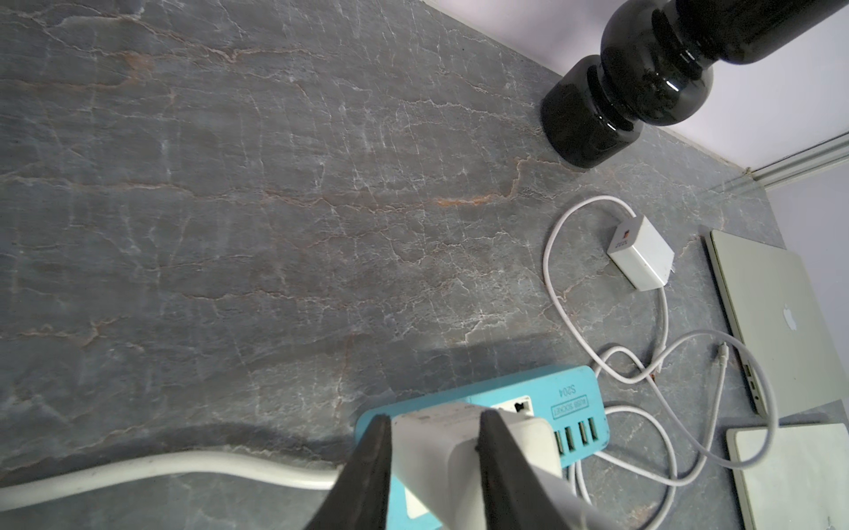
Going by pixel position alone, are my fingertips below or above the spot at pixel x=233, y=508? The fingertips appear above the spot at pixel x=233, y=508 in the camera image.
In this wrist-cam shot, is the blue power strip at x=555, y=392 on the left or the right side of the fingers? Right, I think.
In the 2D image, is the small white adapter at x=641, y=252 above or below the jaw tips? The small white adapter at x=641, y=252 appears above the jaw tips in the 2D image.
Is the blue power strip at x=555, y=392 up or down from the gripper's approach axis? In the gripper frame, the vertical direction toward the blue power strip at x=555, y=392 is down.
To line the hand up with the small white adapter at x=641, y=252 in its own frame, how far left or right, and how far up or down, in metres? Move the gripper 0.199 metres right and 0.031 metres down.
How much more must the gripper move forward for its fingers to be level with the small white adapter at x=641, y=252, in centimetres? 18.8 centimetres more.
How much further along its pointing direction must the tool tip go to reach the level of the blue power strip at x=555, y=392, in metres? 0.070 metres ahead.
